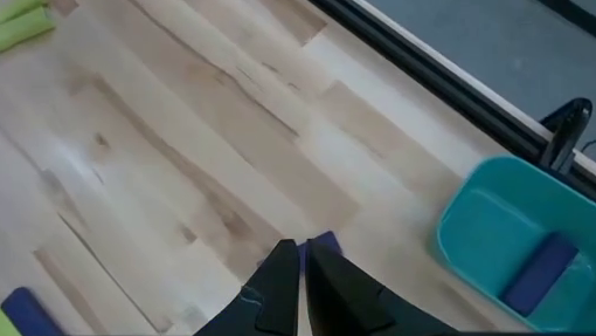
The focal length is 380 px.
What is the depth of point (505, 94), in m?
1.26
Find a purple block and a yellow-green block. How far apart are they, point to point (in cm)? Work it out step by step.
Purple block: at (549, 260), depth ≈ 32.6 cm
Yellow-green block: at (1, 333), depth ≈ 35.3 cm
Difference in the image plane ≈ 49.9 cm
Depth difference = 35.3 − 32.6 = 2.7 cm
Straight-line distance = √(difference in the image plane² + depth difference²) = √(49.9² + 2.7²) = 50.0 cm
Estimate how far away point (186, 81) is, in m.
0.42
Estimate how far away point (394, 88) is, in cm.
39.6
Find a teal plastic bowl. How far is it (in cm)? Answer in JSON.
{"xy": [513, 206], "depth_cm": 34.7}
